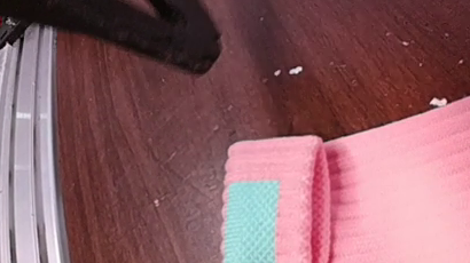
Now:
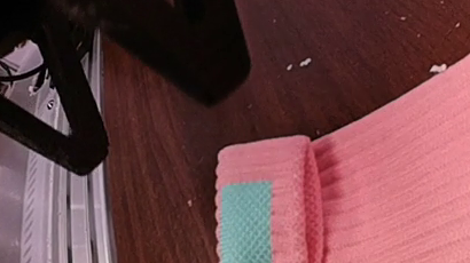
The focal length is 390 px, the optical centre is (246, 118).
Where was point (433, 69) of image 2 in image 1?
[433, 102]
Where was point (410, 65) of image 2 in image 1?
[410, 94]
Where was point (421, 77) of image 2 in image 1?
[420, 107]
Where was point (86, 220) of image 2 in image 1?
[32, 198]
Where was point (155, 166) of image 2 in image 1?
[115, 156]
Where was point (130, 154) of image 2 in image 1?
[85, 138]
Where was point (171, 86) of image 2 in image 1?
[136, 70]
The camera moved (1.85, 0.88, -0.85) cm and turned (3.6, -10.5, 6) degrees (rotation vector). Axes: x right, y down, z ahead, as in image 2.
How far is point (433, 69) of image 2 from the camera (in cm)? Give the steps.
Same point in image 1: (433, 102)
Lens distortion: too large to triangulate
Estimated depth ≈ 10.0 cm
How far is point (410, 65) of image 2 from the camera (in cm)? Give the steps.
Same point in image 1: (410, 94)
Lens distortion: too large to triangulate
Estimated depth ≈ 10.6 cm
